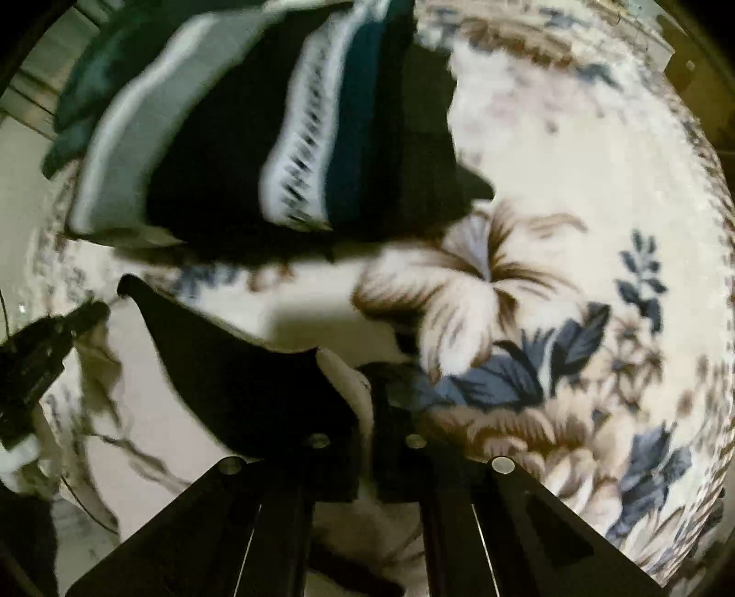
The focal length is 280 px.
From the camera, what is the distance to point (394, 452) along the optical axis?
83mm

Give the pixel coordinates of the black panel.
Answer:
[239, 372]

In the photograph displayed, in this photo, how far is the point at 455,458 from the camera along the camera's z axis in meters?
0.077

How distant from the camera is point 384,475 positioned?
76 millimetres

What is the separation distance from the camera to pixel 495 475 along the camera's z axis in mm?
69

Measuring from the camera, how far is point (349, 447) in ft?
0.279

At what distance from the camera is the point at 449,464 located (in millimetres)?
74

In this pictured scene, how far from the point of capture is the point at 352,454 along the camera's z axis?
3.26 inches

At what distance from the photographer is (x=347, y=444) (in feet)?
0.281

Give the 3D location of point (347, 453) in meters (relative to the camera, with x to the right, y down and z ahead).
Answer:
(-0.006, 0.047, 0.083)
